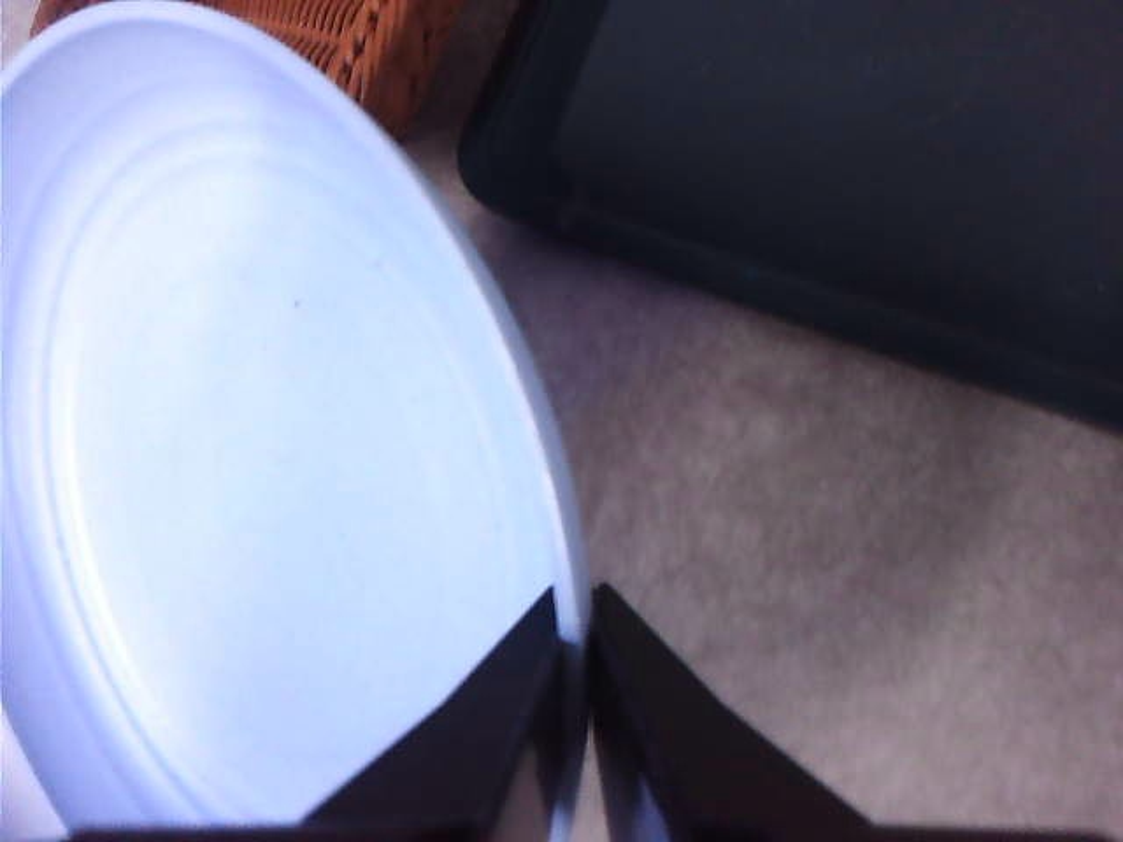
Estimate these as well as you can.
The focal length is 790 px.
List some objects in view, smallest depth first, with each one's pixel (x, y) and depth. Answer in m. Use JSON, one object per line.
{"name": "black tray", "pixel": [936, 183], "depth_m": 0.233}
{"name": "brown wicker basket", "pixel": [383, 55], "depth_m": 0.259}

